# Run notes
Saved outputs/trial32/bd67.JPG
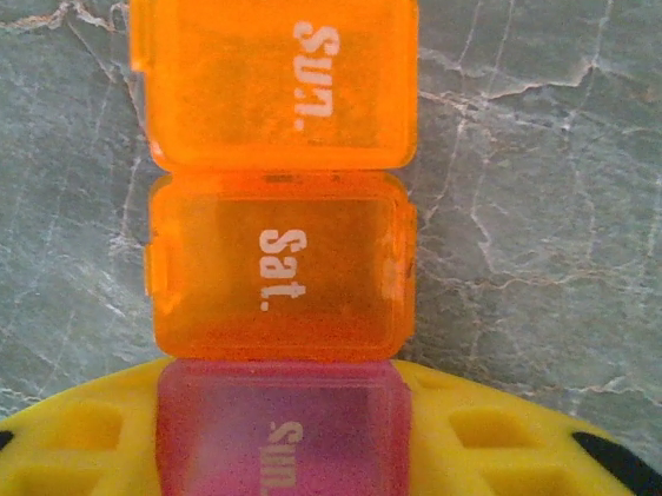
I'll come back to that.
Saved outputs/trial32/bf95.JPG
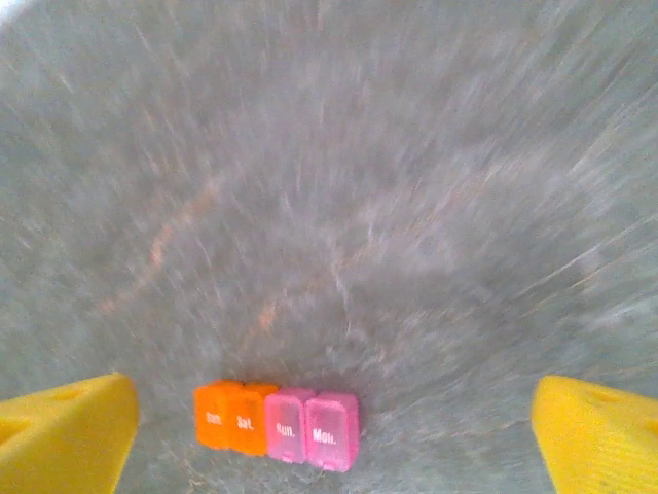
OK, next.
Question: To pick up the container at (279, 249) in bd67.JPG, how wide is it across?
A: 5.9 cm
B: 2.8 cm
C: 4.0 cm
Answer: B

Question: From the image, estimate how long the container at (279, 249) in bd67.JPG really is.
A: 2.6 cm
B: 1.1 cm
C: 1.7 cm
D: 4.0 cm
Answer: D

